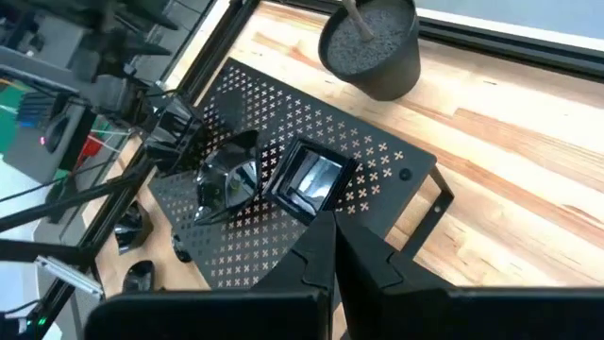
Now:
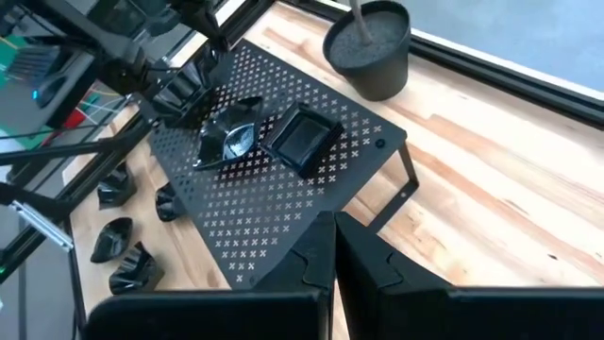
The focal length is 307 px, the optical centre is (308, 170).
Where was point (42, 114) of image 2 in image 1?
[53, 159]
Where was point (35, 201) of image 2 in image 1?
[58, 253]
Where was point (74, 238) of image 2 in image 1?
[102, 283]
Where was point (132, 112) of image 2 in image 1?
[136, 145]
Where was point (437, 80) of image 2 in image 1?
[456, 66]
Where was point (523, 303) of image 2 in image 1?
on the gripper
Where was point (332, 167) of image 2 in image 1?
[351, 209]
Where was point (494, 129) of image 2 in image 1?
[538, 118]
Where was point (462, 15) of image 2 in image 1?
out of view
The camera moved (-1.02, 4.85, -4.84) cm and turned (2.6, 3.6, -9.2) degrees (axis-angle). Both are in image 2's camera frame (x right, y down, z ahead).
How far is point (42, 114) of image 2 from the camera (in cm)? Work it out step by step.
Same point in image 1: (53, 159)
Lens distortion: small
With the camera's turn undone = (53, 159) rotated by (-2.6, -3.6, 9.2) degrees = (24, 128)
Shift in x = 24 - 42 = -18 px
Pixels from centre = 24 - 308 = -284 px
Depth = (focal length · move right - pixels from centre · move ahead) / shift = (307 · (-1.02) - (-284) · (-4.84)) / (-18) = (-313.14 - 1374.56) / (-18) = -1687.7 / (-18) = 93.8 cm
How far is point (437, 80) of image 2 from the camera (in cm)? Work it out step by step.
Same point in image 1: (456, 66)
Lens distortion: small
With the camera's turn undone = (456, 66) rotated by (-2.6, -3.6, 9.2) degrees = (444, 106)
Shift in y = 106 - 80 = 26 px
Pixels from centre = 106 - 170 = -64 px
Depth = (focal length · move down - pixels from centre · move ahead) / shift = (307 · 4.85 - (-64) · (-4.84)) / 26 = (1488.95 - 309.76) / 26 = 1179.19 / 26 = 45.4 cm
